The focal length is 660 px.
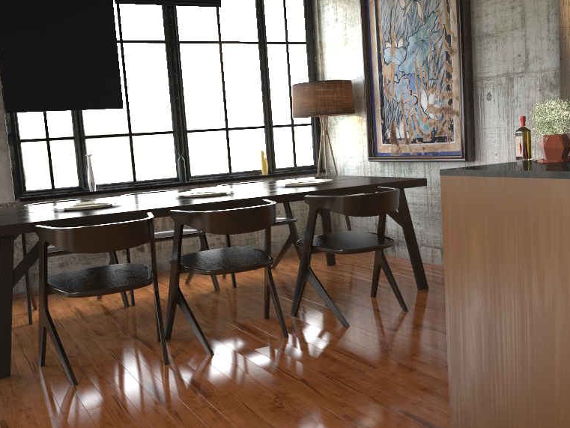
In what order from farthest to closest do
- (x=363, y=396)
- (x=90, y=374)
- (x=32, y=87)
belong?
(x=32, y=87)
(x=90, y=374)
(x=363, y=396)

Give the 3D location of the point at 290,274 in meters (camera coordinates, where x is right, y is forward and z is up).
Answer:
(0.06, 7.05, -0.65)

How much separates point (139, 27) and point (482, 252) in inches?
233

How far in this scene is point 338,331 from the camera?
488cm

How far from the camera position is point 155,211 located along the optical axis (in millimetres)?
4797

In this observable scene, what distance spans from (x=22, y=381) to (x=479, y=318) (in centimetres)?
301

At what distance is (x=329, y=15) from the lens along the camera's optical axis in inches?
328

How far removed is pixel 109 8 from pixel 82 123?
4.23ft

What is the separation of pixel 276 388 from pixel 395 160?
3955 mm

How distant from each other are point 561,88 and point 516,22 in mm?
747

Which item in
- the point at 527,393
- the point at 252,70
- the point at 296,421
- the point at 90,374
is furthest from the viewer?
the point at 252,70

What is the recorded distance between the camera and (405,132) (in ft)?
23.4

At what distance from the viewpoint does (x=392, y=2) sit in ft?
23.2

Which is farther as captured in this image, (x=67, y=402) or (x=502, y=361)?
(x=67, y=402)

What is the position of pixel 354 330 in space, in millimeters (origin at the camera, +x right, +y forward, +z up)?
(515, 4891, -858)

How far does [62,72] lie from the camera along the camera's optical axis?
715 cm

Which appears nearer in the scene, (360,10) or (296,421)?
(296,421)

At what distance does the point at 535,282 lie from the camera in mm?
2454

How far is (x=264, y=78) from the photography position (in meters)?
8.31

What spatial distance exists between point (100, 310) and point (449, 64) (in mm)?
4024

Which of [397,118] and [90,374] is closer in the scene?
[90,374]

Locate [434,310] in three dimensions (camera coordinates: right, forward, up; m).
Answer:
(1.19, 5.26, -0.77)

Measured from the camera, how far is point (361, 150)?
316 inches
